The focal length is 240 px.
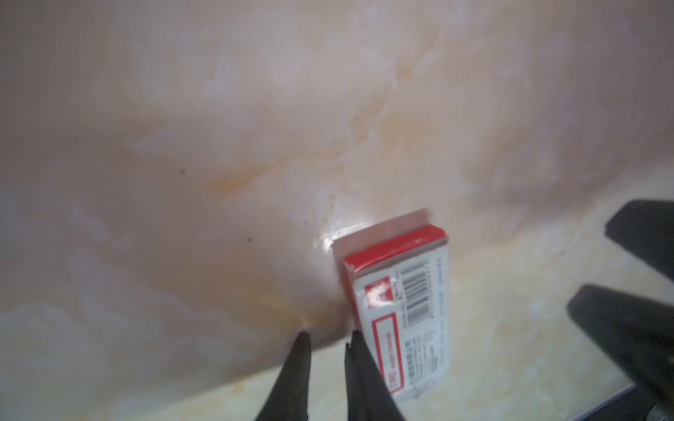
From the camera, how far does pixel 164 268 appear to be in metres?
0.073

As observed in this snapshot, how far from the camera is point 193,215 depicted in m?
0.071

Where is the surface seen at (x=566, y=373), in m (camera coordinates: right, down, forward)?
(0.174, 0.112, 0.172)

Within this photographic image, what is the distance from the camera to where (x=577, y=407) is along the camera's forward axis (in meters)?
0.196

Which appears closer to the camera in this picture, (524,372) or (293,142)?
(293,142)

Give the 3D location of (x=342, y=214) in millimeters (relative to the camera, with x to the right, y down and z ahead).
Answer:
(5, 2, 84)

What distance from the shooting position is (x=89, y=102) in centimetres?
5.7

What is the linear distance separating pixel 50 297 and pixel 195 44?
7.7cm

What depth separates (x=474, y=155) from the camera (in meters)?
0.093

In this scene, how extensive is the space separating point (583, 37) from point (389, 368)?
0.471 ft

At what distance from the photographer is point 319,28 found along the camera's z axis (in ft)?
0.215

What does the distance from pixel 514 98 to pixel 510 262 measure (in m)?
0.073

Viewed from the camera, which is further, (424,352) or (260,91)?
(424,352)

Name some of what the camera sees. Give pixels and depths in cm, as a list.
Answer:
- staple box [401,310]: 8.9 cm
- tabletop [218,146]: 6.7 cm

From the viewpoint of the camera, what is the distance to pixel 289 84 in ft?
0.222

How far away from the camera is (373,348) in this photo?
0.297ft

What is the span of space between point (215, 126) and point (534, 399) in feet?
0.843

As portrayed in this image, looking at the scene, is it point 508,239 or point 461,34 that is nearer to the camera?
point 461,34
